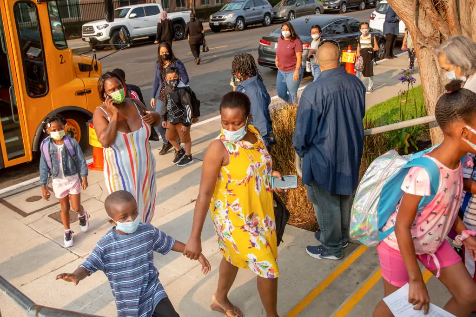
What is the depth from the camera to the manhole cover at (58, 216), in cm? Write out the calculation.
Edges: (48, 216), (77, 215)
Real size across the view ≈ 37.1 cm
Size in the image = √((77 - 48)² + (216 - 215)²) = 29 px
Focal length ≈ 480 px
Distance from the camera = focal length × real size / size in the image = 480 × 37.1 / 29 = 614.1 cm
